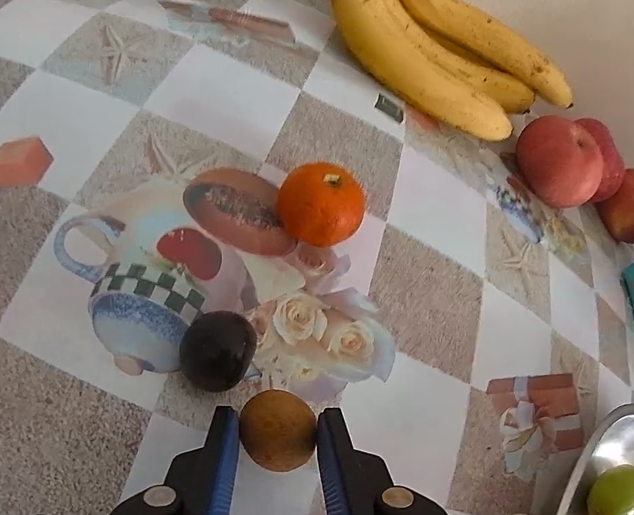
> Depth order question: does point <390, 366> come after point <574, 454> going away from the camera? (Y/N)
N
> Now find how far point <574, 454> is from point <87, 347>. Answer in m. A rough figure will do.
0.27 metres
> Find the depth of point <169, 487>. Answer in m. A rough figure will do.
0.07 metres
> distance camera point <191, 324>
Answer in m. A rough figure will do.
0.13 metres
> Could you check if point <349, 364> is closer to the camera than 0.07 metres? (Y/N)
N
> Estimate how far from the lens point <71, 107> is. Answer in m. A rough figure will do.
0.16 metres
